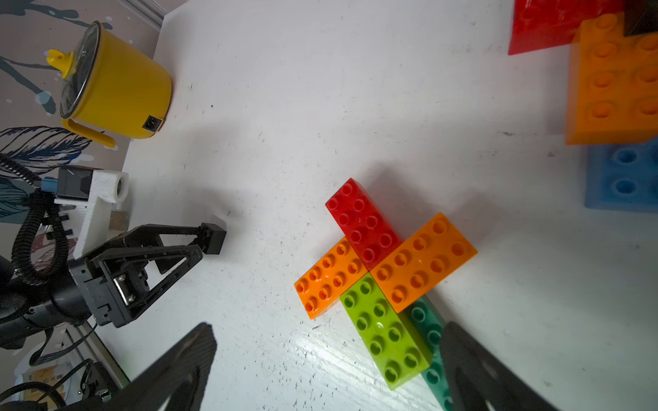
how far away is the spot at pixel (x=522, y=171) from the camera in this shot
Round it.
Approximately 17 centimeters.
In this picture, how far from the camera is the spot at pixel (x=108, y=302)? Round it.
Its depth is about 22 centimeters.
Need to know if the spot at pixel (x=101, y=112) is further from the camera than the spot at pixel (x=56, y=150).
nope
